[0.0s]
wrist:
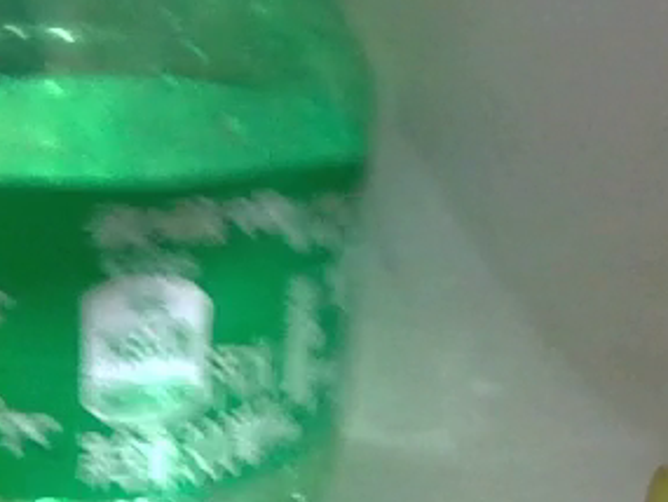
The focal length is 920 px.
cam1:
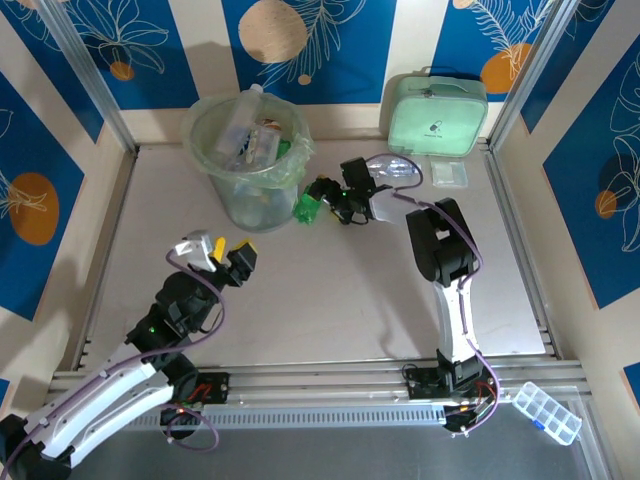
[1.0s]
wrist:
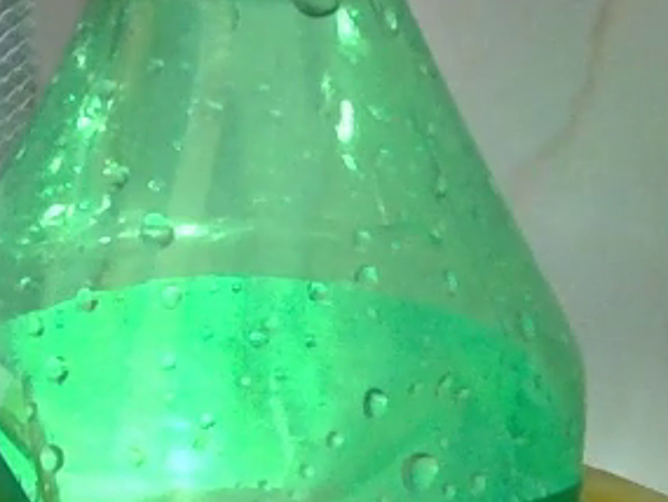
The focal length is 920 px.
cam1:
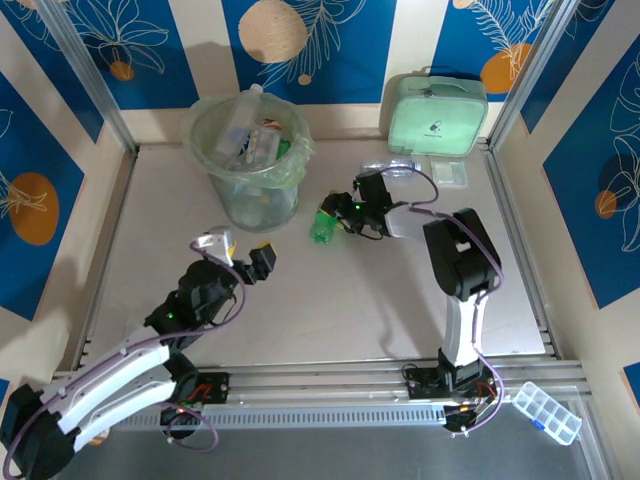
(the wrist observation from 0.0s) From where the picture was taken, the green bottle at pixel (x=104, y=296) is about 7.7 cm away.
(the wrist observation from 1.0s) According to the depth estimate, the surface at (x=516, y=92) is 12.3 cm from the camera.
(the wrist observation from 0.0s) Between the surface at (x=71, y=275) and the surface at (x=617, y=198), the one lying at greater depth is the surface at (x=617, y=198).
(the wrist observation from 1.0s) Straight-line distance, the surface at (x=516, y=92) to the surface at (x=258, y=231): 6.8 cm.
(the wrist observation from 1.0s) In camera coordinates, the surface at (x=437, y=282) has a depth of 7.0 cm.
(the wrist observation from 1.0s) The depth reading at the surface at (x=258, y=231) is 6.4 cm.
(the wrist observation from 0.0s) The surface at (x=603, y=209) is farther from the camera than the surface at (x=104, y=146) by 2.4 cm.
